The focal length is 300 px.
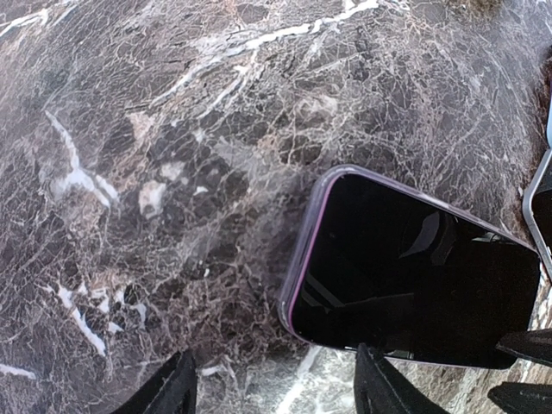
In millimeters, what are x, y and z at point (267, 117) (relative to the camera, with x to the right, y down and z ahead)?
(-1, -42, 132)

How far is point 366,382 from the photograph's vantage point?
0.067 meters

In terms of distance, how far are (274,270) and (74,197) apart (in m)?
0.100

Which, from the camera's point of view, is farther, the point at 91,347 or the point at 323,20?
the point at 323,20

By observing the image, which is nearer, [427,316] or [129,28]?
[427,316]

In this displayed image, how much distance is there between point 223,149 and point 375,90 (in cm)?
8.4

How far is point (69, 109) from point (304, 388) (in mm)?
182

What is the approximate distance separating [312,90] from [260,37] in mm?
40

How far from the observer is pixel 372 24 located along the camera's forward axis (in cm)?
14.4

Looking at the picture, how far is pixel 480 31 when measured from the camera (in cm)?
15.5

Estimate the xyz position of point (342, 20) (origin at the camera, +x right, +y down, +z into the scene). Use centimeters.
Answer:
(4.2, -10.7, 14.2)

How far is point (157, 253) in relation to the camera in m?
0.122

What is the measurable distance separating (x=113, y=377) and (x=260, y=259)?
94 millimetres

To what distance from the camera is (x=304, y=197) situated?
0.130 meters

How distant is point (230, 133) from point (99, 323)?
0.354ft

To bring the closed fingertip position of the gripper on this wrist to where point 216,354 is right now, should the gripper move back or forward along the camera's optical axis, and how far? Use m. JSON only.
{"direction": "forward", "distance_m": 0.027}

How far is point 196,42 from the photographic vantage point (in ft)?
0.437

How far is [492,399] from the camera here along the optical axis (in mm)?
106

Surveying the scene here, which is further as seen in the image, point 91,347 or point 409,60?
point 409,60

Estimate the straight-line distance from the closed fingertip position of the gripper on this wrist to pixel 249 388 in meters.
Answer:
0.040

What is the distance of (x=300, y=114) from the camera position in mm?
134

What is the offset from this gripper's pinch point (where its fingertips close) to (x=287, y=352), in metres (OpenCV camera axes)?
(0.006, 0.010, 0.030)

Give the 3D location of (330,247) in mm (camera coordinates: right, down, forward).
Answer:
(23, 15, 110)

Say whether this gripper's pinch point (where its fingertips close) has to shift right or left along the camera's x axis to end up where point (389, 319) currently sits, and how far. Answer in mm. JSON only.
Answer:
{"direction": "right", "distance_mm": 47}

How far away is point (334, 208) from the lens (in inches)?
4.39
